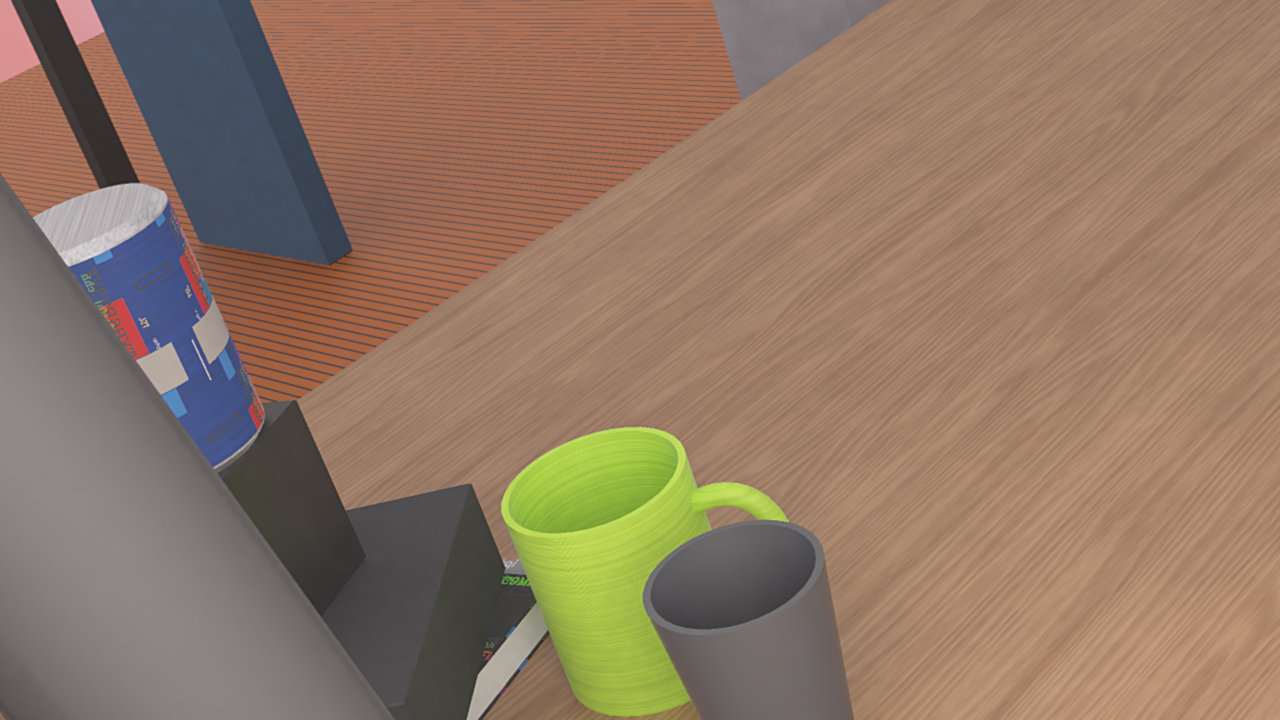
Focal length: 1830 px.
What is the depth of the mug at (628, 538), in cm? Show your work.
Real size ≈ 10.7 cm
Endpoints: (561, 661), (681, 444)
Size in the image = √((681 − 561)² + (661 − 444)²) = 248 px
Depth = focal length × real size ÷ size in the image = 1830 × 10.7 ÷ 248 = 79.0 cm
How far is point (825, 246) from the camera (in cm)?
113.2
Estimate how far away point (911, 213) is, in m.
1.136
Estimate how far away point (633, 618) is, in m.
0.754
